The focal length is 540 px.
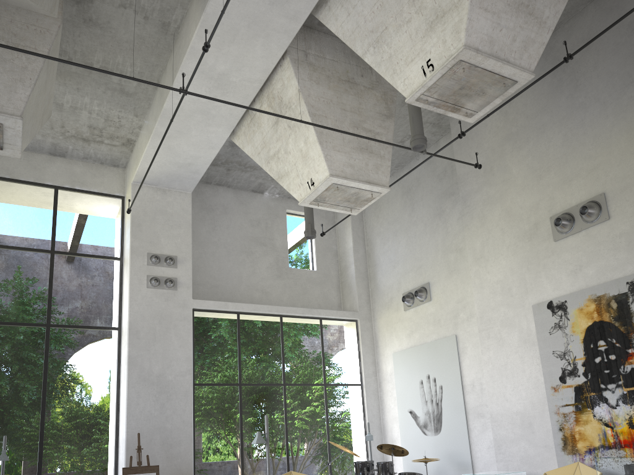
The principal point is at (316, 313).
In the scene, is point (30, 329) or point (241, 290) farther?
point (30, 329)

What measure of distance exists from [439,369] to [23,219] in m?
56.4

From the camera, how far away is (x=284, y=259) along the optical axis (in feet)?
49.1

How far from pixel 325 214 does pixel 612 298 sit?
913cm

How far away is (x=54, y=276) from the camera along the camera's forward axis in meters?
29.5

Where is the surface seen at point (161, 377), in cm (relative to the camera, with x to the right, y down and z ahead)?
(-338, 140, 1179)

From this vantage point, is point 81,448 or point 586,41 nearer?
point 586,41

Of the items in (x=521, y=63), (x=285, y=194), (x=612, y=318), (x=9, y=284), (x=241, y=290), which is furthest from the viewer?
(x=9, y=284)

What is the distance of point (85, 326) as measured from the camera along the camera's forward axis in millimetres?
12039

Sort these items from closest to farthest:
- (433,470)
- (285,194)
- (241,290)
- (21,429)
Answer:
(433,470), (241,290), (285,194), (21,429)

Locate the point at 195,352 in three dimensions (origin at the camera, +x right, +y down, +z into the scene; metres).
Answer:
(-6.91, 2.23, 30.89)

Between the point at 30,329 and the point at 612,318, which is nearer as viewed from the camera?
the point at 612,318

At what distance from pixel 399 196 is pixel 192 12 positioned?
7245 millimetres

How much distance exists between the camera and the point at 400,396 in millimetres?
13557

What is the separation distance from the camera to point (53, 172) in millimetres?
12530

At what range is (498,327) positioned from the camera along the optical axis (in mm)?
10404

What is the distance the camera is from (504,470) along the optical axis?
10.0m

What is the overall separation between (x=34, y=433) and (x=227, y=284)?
12.9 metres

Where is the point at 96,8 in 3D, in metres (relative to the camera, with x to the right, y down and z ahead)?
(-3.48, -4.83, 8.60)

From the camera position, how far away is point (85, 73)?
10.0 meters

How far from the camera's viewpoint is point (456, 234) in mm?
12221

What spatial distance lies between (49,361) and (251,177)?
16.7m

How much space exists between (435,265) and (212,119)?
5944mm
